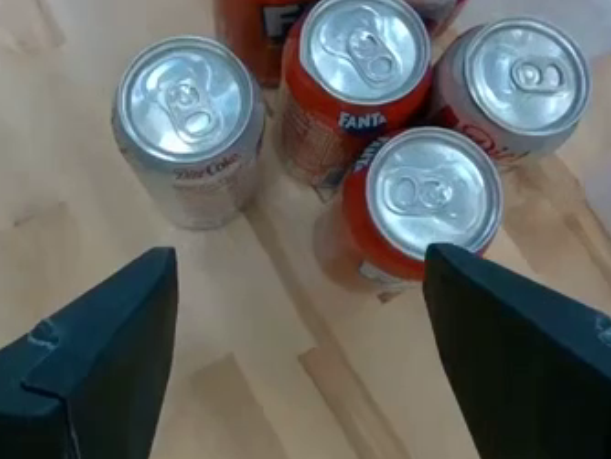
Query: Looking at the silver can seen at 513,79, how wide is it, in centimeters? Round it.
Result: Somewhere near 6 cm.
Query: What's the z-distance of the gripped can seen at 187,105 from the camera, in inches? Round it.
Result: It's 9 in away.
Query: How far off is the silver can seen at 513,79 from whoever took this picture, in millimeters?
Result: Close to 247 mm.
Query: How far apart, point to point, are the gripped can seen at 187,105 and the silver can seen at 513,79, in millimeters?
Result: approx 135 mm
